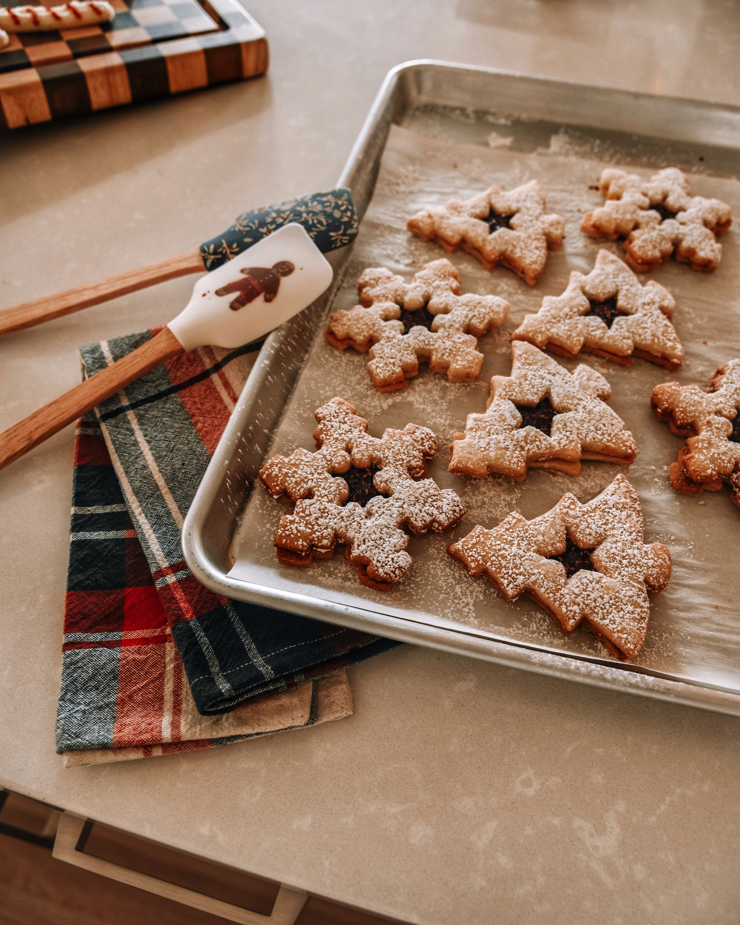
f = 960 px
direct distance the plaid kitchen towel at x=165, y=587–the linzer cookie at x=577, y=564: 0.170 meters
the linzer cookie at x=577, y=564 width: 0.067 meters
